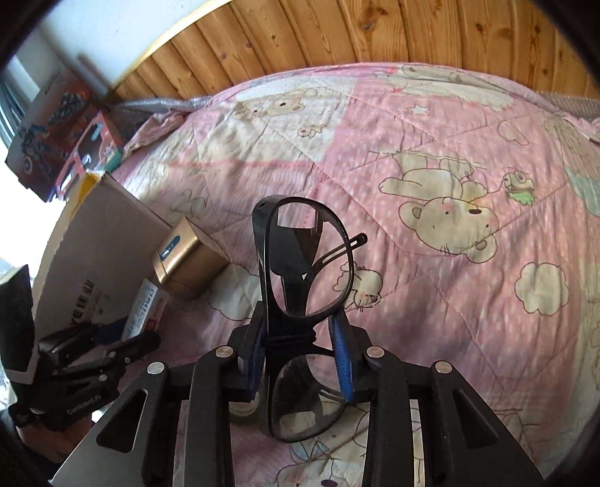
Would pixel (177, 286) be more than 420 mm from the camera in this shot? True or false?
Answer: False
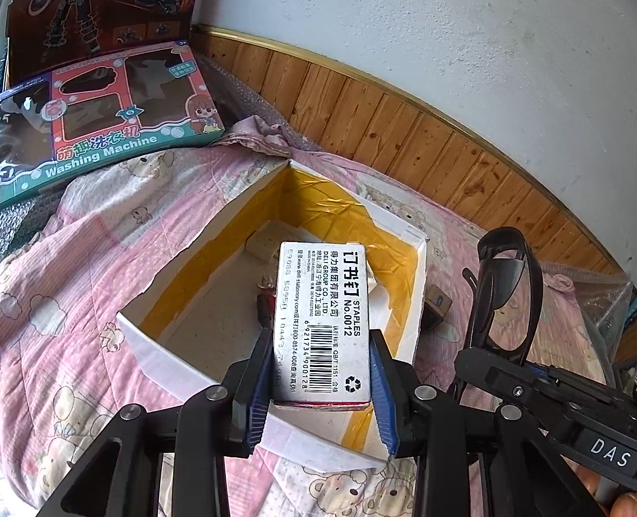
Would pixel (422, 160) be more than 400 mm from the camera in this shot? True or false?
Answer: True
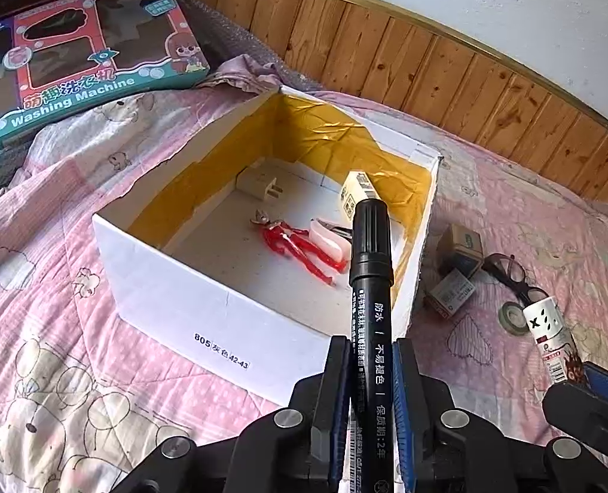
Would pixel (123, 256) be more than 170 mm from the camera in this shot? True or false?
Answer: True
